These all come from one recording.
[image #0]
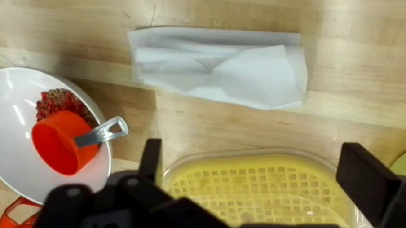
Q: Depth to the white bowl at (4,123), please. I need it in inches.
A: 15.6 inches
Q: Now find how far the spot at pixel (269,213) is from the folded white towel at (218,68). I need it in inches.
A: 7.2 inches
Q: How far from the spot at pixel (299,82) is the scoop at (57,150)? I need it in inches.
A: 11.7 inches
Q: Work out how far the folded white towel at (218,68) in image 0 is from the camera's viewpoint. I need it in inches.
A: 13.1 inches
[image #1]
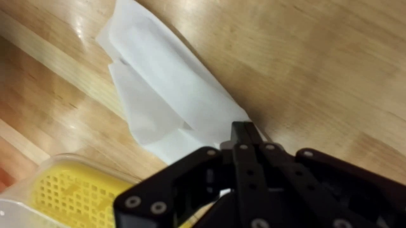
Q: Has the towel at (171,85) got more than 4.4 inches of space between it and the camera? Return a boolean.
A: true
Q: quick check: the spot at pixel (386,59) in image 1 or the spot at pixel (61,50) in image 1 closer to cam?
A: the spot at pixel (386,59) in image 1
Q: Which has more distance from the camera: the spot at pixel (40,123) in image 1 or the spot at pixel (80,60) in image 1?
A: the spot at pixel (40,123) in image 1
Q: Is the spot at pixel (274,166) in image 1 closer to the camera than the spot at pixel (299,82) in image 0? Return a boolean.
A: true
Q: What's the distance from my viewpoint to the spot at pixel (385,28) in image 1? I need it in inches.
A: 5.6 inches
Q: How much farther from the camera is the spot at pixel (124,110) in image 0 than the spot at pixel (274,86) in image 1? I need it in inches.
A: 9.1 inches
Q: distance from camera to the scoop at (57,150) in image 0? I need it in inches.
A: 16.0 inches
